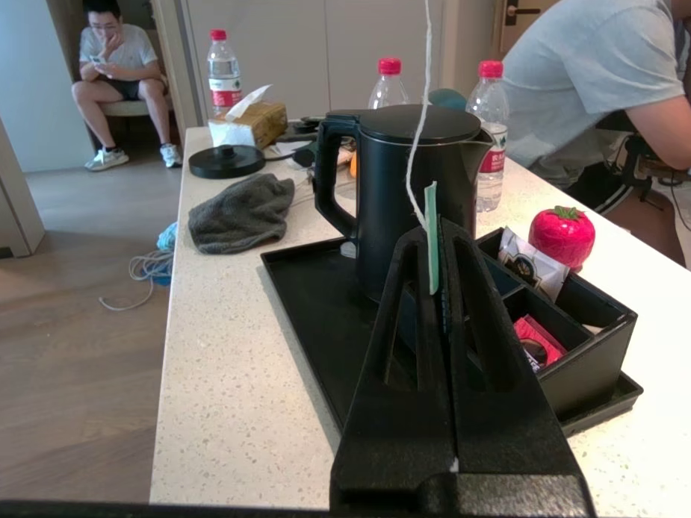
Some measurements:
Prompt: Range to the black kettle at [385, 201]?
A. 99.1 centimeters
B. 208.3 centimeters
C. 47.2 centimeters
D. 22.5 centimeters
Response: C

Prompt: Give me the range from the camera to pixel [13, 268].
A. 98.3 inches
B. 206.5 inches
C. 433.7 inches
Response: A

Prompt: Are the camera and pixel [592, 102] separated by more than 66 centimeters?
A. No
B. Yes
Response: B

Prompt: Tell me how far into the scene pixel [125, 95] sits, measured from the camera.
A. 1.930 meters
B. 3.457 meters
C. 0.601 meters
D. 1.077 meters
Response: B

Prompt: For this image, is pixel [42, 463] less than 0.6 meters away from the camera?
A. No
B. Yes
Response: A

